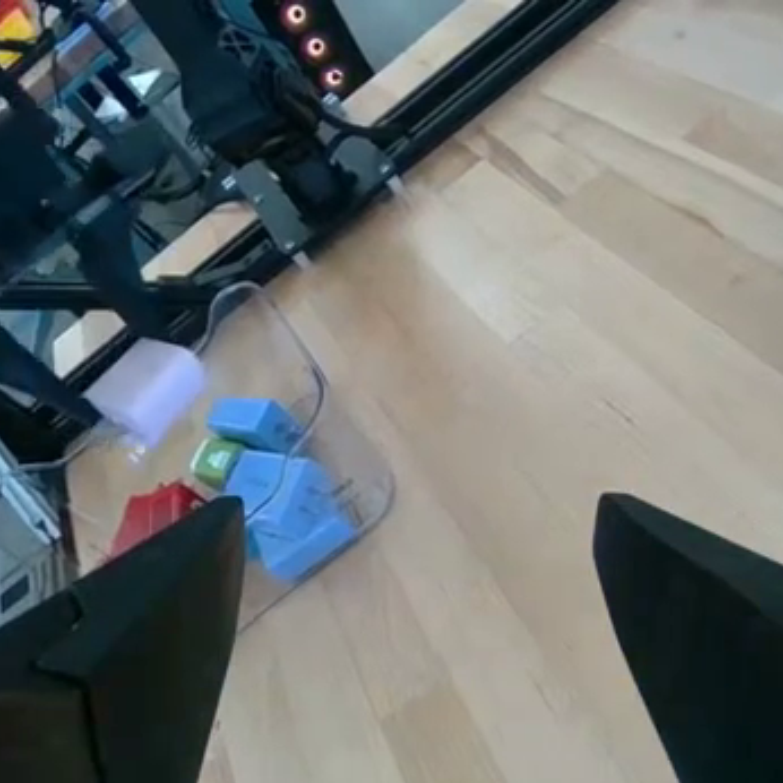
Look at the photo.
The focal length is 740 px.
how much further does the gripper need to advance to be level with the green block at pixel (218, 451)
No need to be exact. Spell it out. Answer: Three hundred sixty-four millimetres.
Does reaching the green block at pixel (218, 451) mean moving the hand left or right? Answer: Left.
